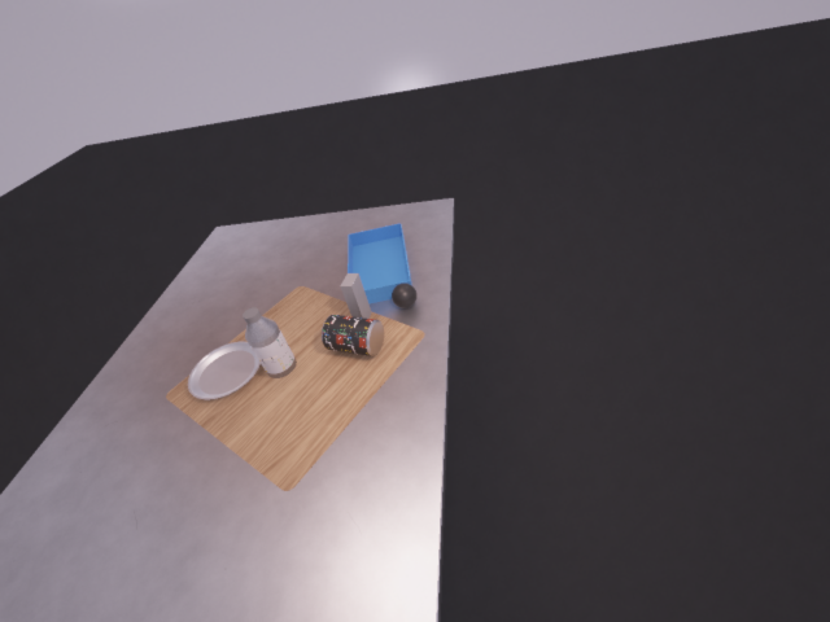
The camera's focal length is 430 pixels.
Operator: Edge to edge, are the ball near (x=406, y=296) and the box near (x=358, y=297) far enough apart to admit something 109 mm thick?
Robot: no
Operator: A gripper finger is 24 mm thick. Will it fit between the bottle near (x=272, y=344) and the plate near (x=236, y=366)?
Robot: no
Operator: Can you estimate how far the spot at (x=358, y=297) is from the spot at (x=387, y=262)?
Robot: 234 mm
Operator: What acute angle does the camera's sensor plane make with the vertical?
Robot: 41°
